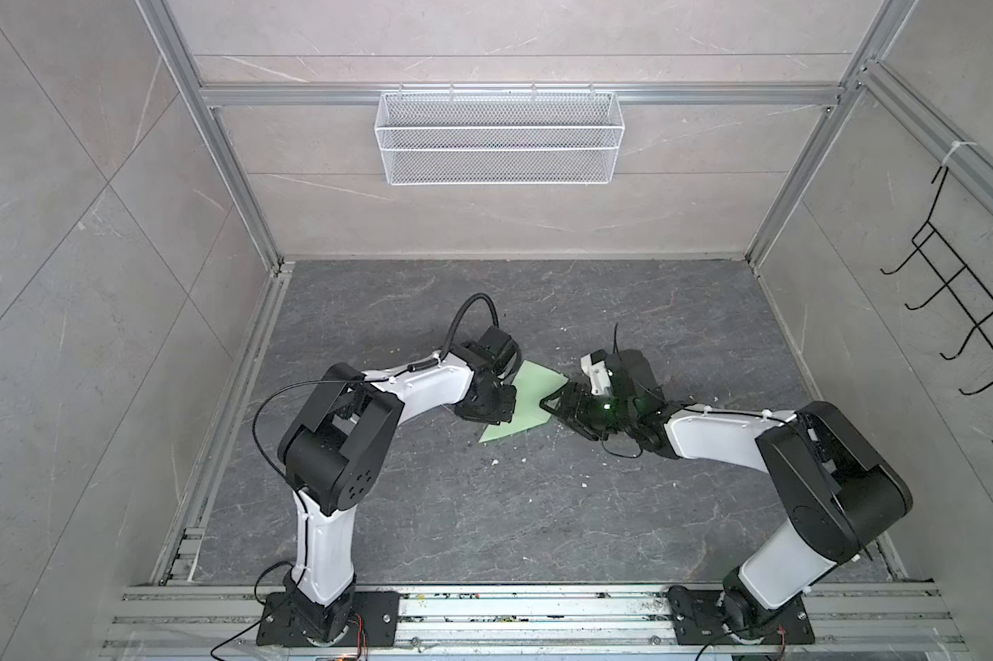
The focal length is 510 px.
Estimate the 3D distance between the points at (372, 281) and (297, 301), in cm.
17.3
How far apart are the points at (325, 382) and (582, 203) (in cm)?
77.7
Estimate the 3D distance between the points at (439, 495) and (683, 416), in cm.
43.8
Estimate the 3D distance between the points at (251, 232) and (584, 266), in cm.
79.1
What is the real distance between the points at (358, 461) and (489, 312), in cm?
42.6
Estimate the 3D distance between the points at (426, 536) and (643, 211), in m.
0.83
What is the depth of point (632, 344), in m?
1.08
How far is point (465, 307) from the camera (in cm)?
78.7
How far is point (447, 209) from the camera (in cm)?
117.4
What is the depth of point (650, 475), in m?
0.89
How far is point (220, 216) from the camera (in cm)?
106.4
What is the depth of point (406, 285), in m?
1.18
